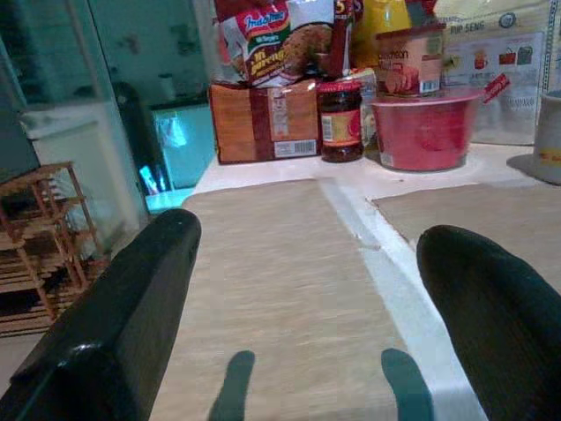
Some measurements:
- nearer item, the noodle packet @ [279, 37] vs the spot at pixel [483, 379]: the spot at pixel [483, 379]
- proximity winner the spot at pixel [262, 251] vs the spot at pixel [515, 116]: the spot at pixel [262, 251]
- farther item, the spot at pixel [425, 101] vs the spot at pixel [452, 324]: the spot at pixel [425, 101]
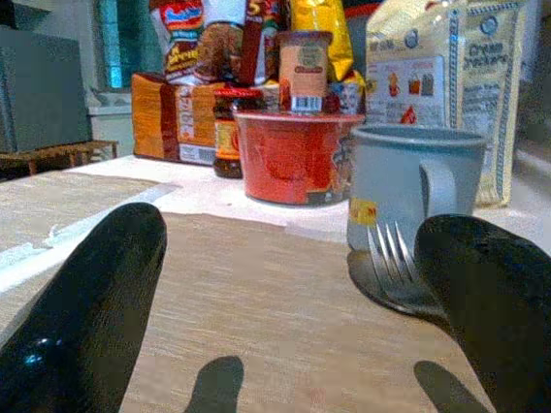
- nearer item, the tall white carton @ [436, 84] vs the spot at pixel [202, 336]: the spot at pixel [202, 336]
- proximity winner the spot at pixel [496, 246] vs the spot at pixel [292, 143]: the spot at pixel [496, 246]
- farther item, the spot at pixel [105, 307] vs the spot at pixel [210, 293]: the spot at pixel [210, 293]
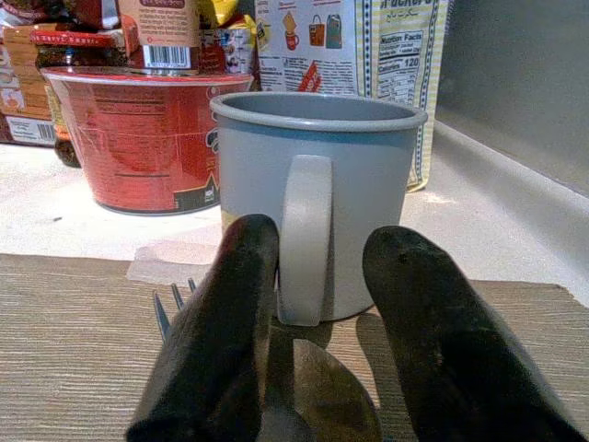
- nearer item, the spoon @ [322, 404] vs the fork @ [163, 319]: the spoon
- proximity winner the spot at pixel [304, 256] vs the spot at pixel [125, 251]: the spot at pixel [304, 256]
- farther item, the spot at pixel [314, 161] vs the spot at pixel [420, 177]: the spot at pixel [420, 177]
